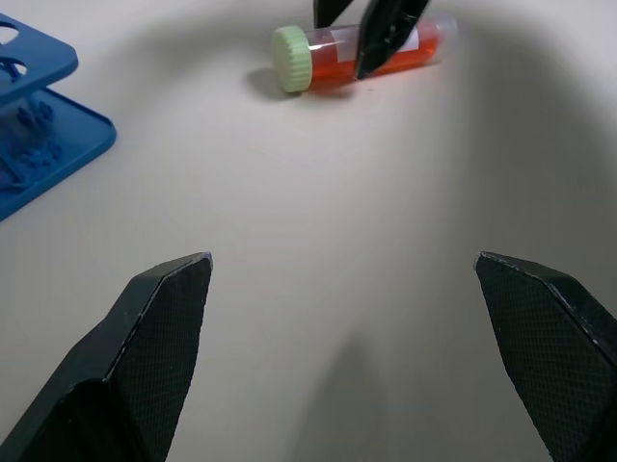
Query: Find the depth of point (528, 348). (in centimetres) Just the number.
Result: 7.7
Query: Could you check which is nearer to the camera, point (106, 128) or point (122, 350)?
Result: point (122, 350)
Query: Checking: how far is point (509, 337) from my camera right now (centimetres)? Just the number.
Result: 8.5
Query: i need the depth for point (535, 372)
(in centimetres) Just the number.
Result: 7.5
